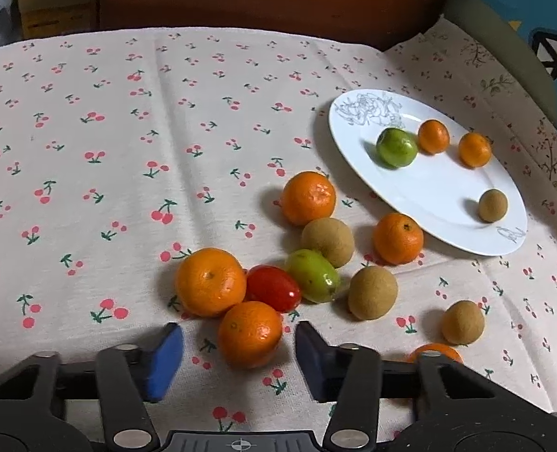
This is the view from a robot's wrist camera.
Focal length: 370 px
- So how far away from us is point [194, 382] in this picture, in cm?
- Roughly 14.8 centimetres.
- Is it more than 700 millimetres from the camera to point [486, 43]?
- No.
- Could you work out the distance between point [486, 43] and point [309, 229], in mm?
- Roughly 378 millimetres.
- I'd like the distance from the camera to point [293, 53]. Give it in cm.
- Roughly 38.1 centimetres.
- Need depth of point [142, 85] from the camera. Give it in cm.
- Roughly 27.6 centimetres.
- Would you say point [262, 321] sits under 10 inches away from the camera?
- Yes.
